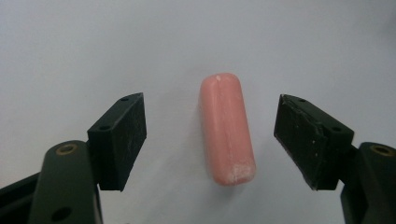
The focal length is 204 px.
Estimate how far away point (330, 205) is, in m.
0.176
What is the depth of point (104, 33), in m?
0.207
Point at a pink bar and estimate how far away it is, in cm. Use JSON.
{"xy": [226, 127], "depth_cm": 13.4}
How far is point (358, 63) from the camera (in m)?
0.208
